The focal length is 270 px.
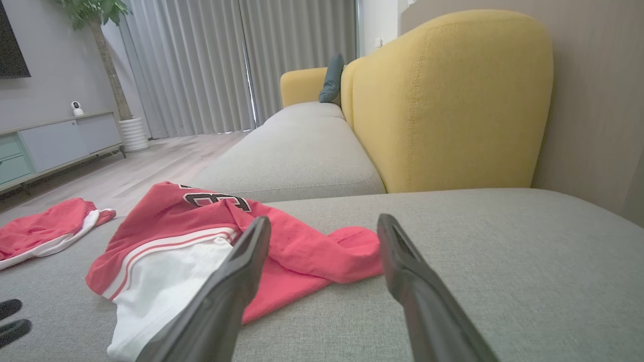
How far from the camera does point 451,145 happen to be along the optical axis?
0.567 metres

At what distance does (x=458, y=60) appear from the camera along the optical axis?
516 mm

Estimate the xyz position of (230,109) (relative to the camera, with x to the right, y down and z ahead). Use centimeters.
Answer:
(-128.6, -98.9, 379.7)

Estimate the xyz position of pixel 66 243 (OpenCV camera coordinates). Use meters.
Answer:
(-0.396, 0.097, 0.389)

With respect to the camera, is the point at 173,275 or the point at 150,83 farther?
the point at 150,83

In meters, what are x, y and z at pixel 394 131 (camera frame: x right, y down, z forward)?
(0.169, -0.114, 0.629)

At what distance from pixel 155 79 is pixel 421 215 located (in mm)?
4305

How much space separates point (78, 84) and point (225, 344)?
381.5 centimetres

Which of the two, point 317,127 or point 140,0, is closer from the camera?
point 317,127

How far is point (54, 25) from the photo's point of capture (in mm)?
2518

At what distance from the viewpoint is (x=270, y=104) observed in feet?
12.430

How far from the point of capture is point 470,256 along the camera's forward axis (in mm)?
286

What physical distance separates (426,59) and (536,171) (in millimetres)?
360

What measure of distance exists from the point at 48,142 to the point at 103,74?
1.429m

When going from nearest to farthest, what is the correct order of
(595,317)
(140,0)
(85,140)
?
(595,317), (85,140), (140,0)

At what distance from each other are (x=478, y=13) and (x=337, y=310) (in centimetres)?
60.3

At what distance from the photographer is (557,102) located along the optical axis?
1.789 ft

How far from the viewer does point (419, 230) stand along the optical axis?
0.342 m

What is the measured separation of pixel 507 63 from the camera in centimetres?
51.1

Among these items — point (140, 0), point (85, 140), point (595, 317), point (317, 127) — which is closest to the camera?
point (595, 317)

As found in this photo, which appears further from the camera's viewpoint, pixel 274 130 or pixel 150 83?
pixel 150 83

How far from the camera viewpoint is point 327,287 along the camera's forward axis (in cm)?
25.6

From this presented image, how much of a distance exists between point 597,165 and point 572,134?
77mm
